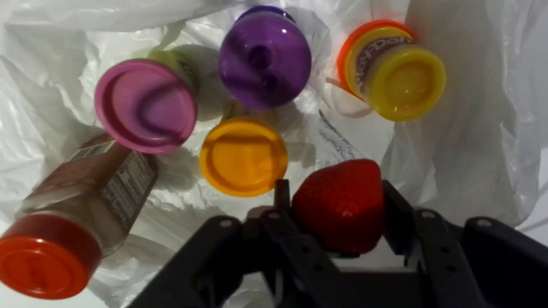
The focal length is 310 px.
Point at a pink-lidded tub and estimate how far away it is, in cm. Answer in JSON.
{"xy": [146, 107], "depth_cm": 16.5}
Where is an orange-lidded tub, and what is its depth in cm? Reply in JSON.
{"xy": [243, 158], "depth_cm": 18.0}
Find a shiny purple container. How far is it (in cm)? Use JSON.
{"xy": [265, 64], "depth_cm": 14.7}
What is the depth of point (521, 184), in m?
0.14
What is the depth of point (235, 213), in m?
0.26
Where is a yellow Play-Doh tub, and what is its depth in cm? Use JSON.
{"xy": [406, 83], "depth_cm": 15.7}
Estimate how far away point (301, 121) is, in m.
0.22
